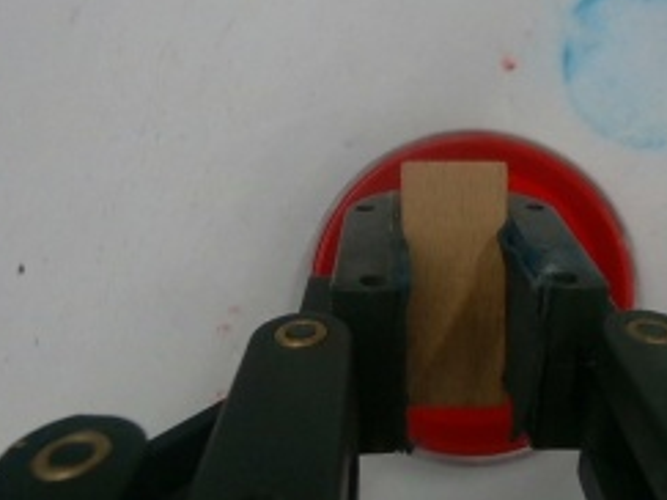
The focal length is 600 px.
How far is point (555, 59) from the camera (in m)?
0.161
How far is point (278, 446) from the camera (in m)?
0.055
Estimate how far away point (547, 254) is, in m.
0.085
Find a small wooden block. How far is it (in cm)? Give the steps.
Position in the image: (451, 190)
Edge pixels: (454, 163), (454, 405)
Span in pixels = 405 - 163 = 242 px
True span: about 3.9 cm
Depth = focal length * true span / span in pixels = 600 * 3.9 / 242 = 9.7 cm
